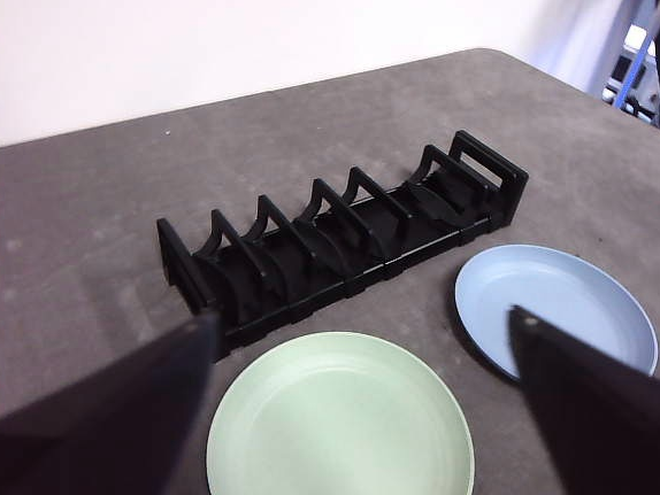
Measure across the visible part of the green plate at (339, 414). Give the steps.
Real size ≈ 19.3 cm
Edge pixels: (216, 413), (461, 413)
Size in the image = 461 - 216 = 245 px
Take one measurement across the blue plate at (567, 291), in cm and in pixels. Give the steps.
Real size ≈ 19.2 cm
Edge pixels: (459, 313), (641, 307)
Size in the image = sqrt((641 - 459)^2 + (313 - 307)^2) = 182 px
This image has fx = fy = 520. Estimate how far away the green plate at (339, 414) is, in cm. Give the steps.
Depth = focal length * real size / size in the image = 520 * 19.3 / 245 = 41.0 cm
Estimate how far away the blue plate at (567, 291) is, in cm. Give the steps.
Depth = focal length * real size / size in the image = 520 * 19.2 / 182 = 54.9 cm
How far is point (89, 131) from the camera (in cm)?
69.9
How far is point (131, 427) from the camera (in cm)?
9.2
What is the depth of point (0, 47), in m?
0.592
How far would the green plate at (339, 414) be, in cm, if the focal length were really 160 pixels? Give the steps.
Depth = focal length * real size / size in the image = 160 * 19.3 / 245 = 12.6 cm
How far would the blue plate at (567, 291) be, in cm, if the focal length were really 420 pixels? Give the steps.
Depth = focal length * real size / size in the image = 420 * 19.2 / 182 = 44.3 cm
